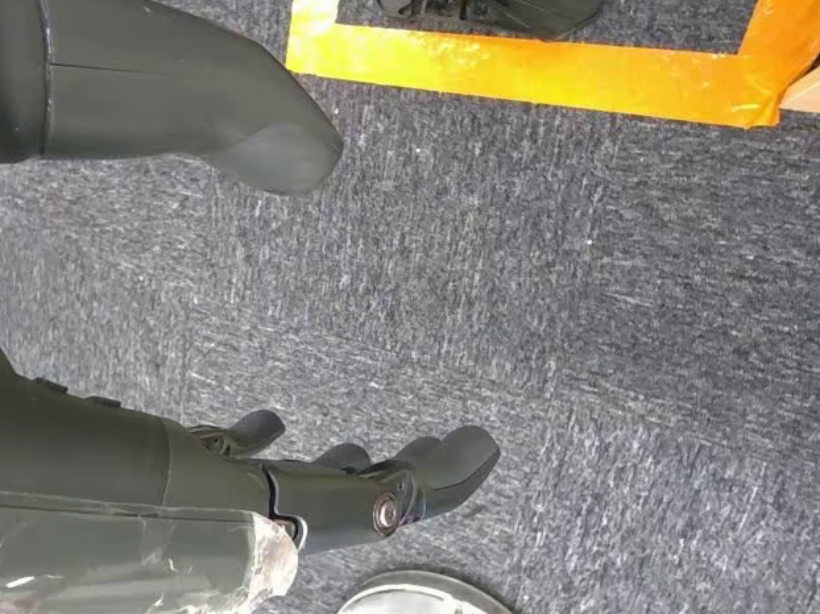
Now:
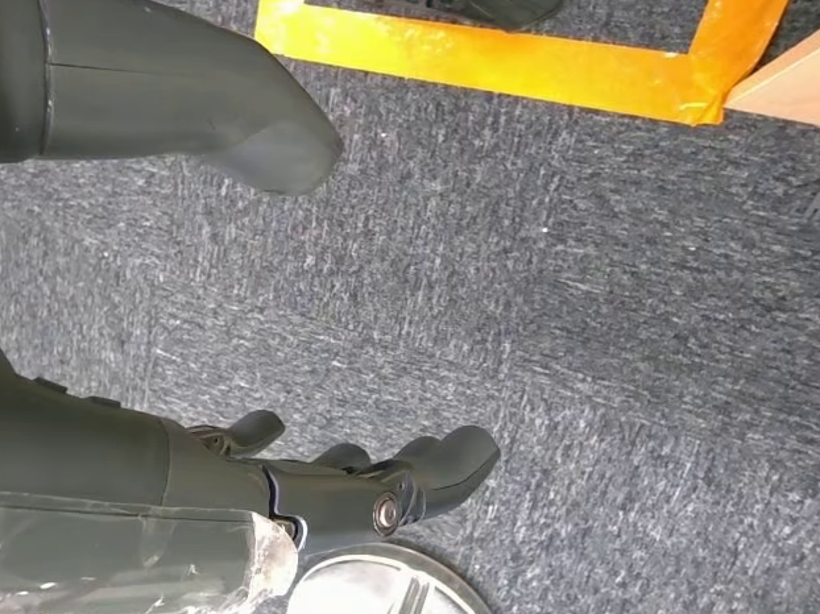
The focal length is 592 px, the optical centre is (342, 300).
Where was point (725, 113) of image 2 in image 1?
[782, 114]
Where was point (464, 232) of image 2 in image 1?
[504, 247]
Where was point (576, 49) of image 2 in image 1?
[618, 55]
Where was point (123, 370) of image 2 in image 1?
[158, 394]
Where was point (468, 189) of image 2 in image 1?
[507, 202]
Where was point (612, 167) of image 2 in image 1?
[659, 175]
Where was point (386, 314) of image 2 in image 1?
[425, 333]
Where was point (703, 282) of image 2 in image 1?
[764, 292]
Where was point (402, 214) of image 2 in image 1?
[439, 230]
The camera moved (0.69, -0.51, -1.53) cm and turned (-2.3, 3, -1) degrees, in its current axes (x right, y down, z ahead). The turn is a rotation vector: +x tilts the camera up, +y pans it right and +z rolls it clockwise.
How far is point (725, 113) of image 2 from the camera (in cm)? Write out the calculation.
In image 1: (782, 114)
Lens distortion: small
Without the rotation = (782, 114) rotated by (2.3, -3, 1) degrees = (744, 102)
Parallax in x = 744 - 725 = 19 px
Pixels from centre = 744 - 342 = 402 px
Depth = (focal length * move right - pixels from centre * move ahead) / parallax = (592 * 0.69 - 402 * (-1.53)) / 19 = (408.48 - (-615.06)) / 19 = 1023.54 / 19 = 53.9 cm
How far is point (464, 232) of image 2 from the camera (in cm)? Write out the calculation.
In image 1: (504, 247)
Lens distortion: small
Without the rotation = (504, 247) rotated by (2.3, -3, 1) degrees = (473, 226)
Parallax in x = 473 - 464 = 9 px, too small to triangulate
Depth by eye ≈ 66.5 cm
